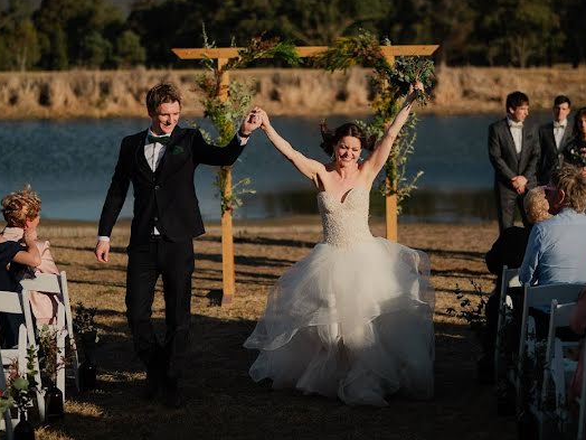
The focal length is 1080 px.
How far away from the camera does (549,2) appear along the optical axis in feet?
232

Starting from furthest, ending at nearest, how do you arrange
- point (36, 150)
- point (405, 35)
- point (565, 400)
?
point (405, 35) → point (36, 150) → point (565, 400)

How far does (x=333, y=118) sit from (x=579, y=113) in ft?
103

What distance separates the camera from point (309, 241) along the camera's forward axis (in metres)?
15.8

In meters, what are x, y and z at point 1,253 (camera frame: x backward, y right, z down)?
(-6.68, -1.79, 0.21)

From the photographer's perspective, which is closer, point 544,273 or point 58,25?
point 544,273

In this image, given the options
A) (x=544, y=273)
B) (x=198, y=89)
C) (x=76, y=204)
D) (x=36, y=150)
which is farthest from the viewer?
(x=36, y=150)

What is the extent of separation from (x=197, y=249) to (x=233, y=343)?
616cm

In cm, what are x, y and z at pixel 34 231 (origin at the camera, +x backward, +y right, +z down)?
(-715, -171, 7)

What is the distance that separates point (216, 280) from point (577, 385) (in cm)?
765

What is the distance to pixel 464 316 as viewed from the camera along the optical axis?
328 inches

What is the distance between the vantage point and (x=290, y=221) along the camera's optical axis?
18.5 m

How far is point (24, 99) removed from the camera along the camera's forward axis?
1736 inches

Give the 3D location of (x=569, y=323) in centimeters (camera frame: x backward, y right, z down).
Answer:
(-572, 147, 55)

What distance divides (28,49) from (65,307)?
6153 cm

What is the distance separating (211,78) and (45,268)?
354 centimetres

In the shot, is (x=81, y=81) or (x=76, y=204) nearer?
(x=76, y=204)

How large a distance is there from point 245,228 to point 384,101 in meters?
6.74

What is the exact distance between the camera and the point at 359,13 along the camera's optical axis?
68.1 metres

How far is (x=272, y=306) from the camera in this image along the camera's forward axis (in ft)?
25.1

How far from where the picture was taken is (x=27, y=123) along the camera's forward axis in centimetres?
4074

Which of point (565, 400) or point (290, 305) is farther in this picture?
point (290, 305)

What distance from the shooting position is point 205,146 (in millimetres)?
7355
